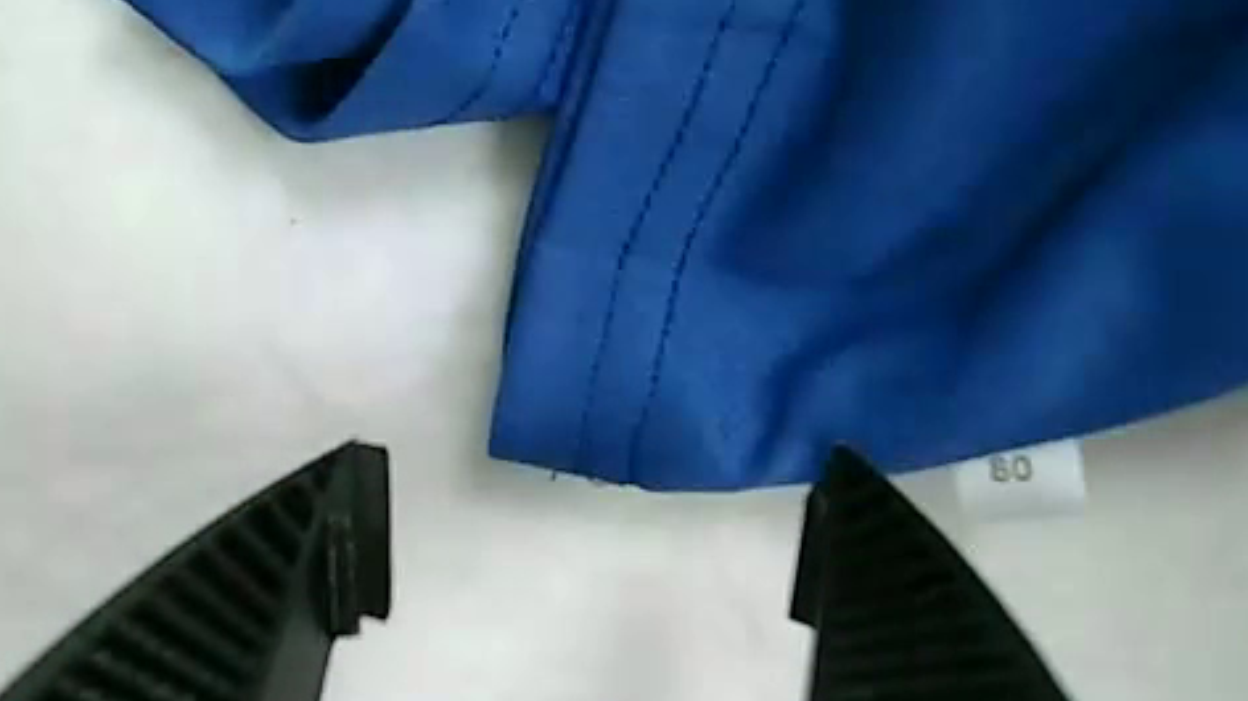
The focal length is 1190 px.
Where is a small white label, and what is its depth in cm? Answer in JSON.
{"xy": [1021, 482], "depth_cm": 15.5}
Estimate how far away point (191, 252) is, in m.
0.171
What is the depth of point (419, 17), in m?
0.135
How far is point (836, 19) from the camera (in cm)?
13.8
